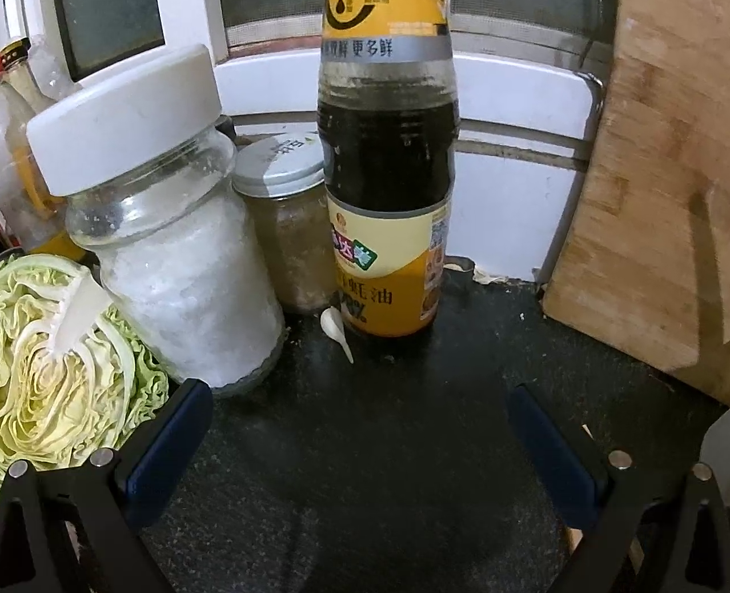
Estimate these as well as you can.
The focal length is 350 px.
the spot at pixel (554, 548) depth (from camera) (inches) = 5
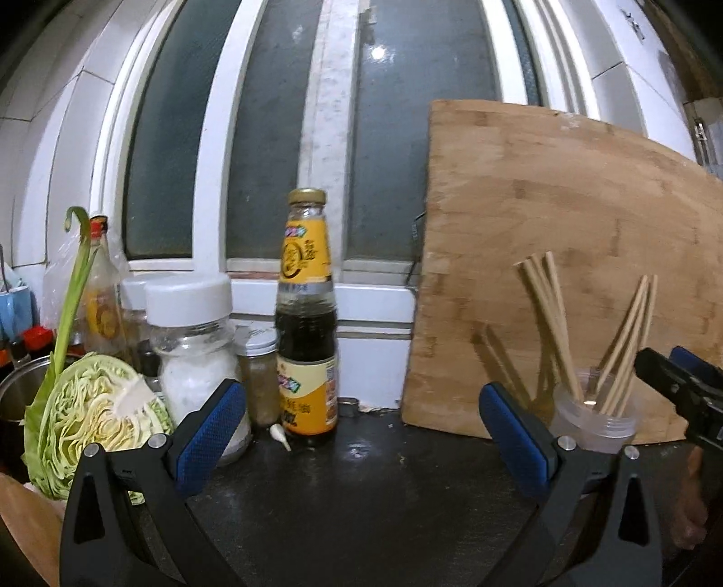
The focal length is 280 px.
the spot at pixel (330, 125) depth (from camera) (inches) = 11
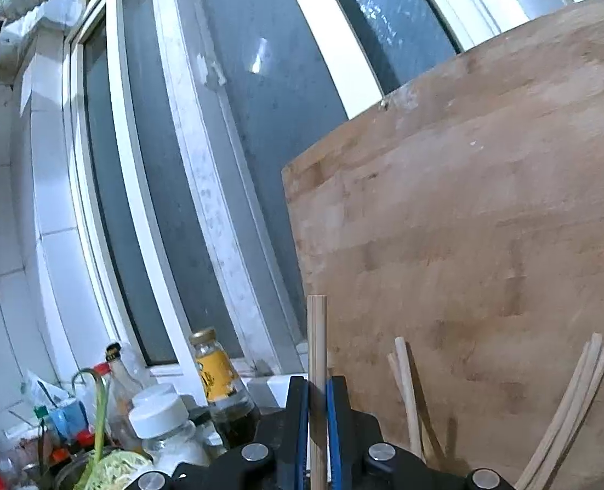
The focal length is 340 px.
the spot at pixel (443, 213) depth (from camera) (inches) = 8
